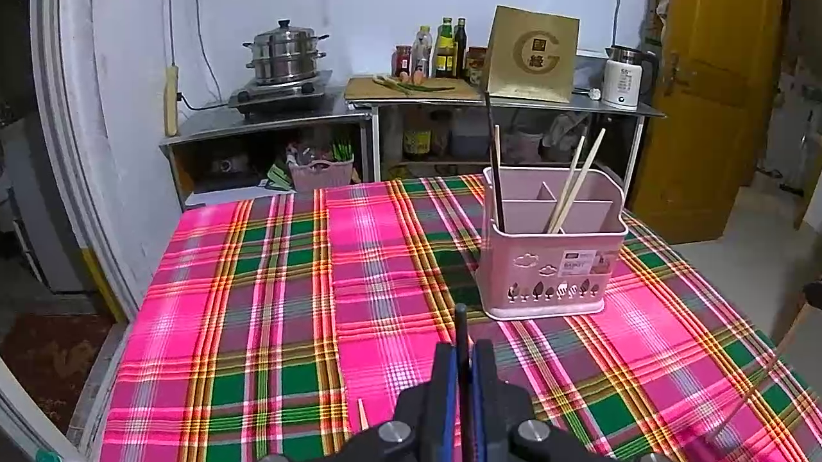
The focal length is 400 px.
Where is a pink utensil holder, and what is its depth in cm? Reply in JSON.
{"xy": [532, 274], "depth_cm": 40.4}
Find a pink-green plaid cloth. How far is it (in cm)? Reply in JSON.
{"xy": [282, 309], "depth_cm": 41.5}
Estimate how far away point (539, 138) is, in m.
1.67
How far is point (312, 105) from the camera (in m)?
1.15
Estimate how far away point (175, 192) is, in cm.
112.3
